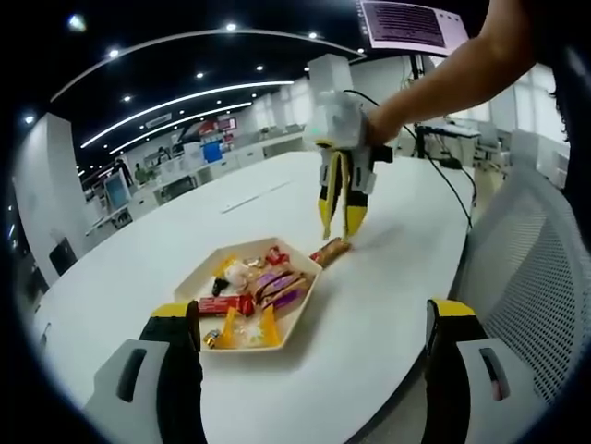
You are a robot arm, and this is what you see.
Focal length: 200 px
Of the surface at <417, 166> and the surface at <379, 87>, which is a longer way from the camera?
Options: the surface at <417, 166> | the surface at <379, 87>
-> the surface at <379, 87>
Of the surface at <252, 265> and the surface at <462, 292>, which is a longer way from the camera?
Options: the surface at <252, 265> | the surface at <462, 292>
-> the surface at <252, 265>
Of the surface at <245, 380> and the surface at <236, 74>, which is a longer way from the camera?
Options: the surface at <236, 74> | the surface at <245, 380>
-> the surface at <236, 74>
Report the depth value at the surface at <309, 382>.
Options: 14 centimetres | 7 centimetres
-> 14 centimetres
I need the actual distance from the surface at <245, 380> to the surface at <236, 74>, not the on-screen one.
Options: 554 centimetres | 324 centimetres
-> 554 centimetres
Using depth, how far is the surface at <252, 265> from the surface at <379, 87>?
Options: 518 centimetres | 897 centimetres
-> 518 centimetres
